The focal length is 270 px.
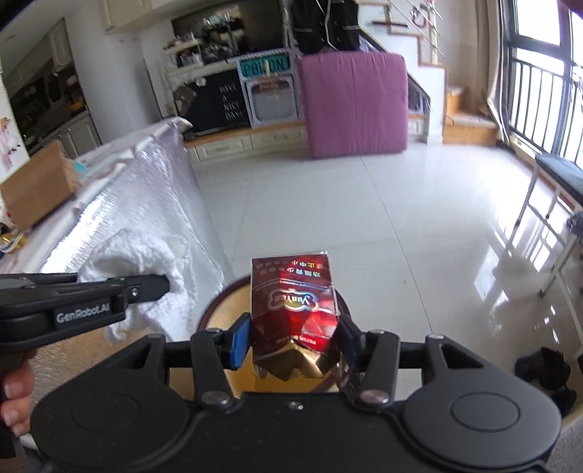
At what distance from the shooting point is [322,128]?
1.706m

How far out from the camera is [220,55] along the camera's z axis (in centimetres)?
160.1

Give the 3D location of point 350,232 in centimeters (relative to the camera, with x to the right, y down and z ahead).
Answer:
(25.3, -9.5, 128.5)

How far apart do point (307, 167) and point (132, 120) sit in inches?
61.92

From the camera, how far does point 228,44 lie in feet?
5.166

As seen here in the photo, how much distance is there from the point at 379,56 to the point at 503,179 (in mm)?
1207

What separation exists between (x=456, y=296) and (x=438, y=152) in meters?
1.380

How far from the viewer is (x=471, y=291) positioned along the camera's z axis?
0.936 m

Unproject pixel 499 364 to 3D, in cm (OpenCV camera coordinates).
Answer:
(71.3, 39.7, 70.0)

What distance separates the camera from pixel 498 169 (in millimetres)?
1570

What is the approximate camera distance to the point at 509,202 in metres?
1.292

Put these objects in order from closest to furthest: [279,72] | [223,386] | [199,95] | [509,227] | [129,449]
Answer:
[129,449] < [223,386] < [509,227] < [279,72] < [199,95]

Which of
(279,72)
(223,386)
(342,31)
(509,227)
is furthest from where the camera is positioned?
(279,72)

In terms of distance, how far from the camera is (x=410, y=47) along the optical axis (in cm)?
140.3

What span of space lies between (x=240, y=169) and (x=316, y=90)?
81.5 cm

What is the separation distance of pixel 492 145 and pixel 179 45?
2.776m

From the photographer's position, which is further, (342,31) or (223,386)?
(342,31)

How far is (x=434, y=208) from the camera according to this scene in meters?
1.337

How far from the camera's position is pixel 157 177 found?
0.464m

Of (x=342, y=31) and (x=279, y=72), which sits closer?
(x=342, y=31)

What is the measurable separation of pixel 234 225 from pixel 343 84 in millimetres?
1140

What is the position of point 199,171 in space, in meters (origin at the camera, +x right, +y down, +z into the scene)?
(-0.813, -0.667, 2.063)

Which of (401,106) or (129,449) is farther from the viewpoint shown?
(401,106)
